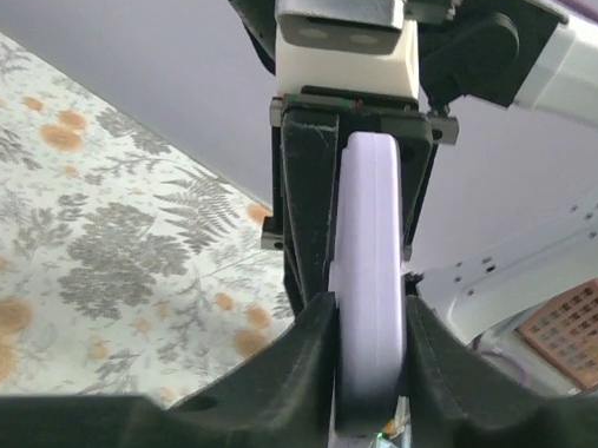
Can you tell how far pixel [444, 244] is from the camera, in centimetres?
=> 77.2 centimetres.
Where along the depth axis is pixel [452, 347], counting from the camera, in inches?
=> 3.8 inches.
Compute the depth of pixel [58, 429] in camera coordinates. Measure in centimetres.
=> 3.5 centimetres.
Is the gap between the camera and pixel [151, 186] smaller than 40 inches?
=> Yes.
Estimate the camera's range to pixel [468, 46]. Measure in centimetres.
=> 25.1 centimetres.
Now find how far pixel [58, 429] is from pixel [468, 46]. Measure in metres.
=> 0.260 metres.
